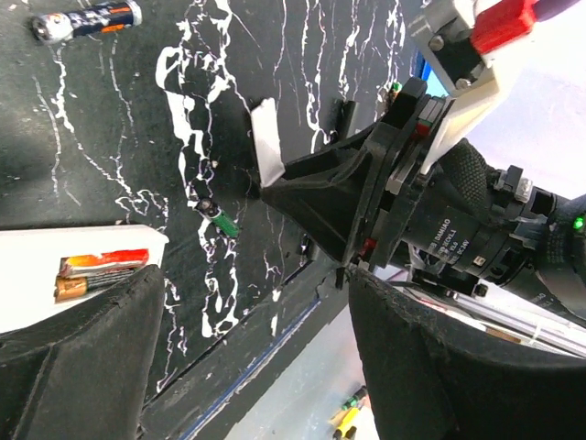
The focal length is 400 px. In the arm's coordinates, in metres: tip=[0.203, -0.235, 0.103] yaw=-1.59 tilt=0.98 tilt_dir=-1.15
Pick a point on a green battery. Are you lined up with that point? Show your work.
Green battery: at (210, 210)
Spot straight below the gripper: (111, 205)
Offset right in the image ≈ 0.060 m
Offset up in the image ≈ -0.025 m
Image right, in the arm's axes = (cos(yaw), sin(yaw)) = (cos(-1.59), sin(-1.59)) = (-0.019, -1.000)
Image up, in the arm's axes = (-sin(yaw), cos(yaw)) = (1.000, -0.019)
Move = offset right × image right + offset up × image up = 0.060 × (-0.019, -1.000) + (-0.025) × (1.000, -0.019) = (-0.026, -0.060) m
New position = tip + move = (0.203, -0.235) + (-0.026, -0.060) = (0.177, -0.295) m
Length of the move = √((-0.026)² + (-0.060)²) = 0.065 m
Lined up (within 0.02 m)? 0.065 ≥ 0.02, so no
